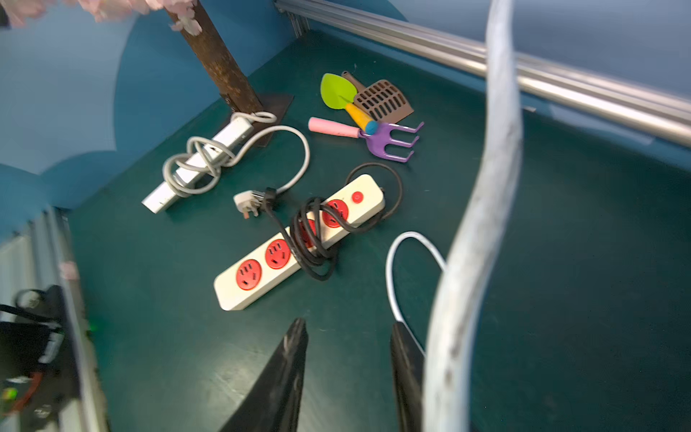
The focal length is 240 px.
<question>Work out how far the spot at pixel (x=423, y=391) is from the camera's viewpoint. I need it in inches. Roughly is fine.</question>
<answer>3</answer>
<question>The spot at pixel (x=415, y=376) vs the spot at pixel (x=354, y=350): is the first one nearer the camera? (yes/no)</question>
<answer>yes</answer>
<question>How far away from the viewer does the spot at pixel (x=197, y=133) sit, in inches? Roughly is fine.</question>
<answer>22</answer>
<question>distance from camera to the spot at pixel (x=379, y=351), in inches? Roughly is fine.</question>
<answer>11</answer>
<question>How far would I have to move to get from the spot at pixel (x=188, y=59) to the spot at pixel (x=354, y=350) in a straight line, in inches? Roughly is fine.</question>
<answer>26</answer>
<question>Checking: how far is the spot at pixel (x=579, y=259) from my camera right now, in inches? Roughly is fine.</question>
<answer>11</answer>
<question>How far does the spot at pixel (x=188, y=59) lie from the point of view of this shot, in inches? Roughly is fine.</question>
<answer>22</answer>
<question>Measure the spot at pixel (x=379, y=351) to the spot at pixel (x=579, y=259), straight line. I need it in inches. Roughly is fine.</question>
<answer>10</answer>
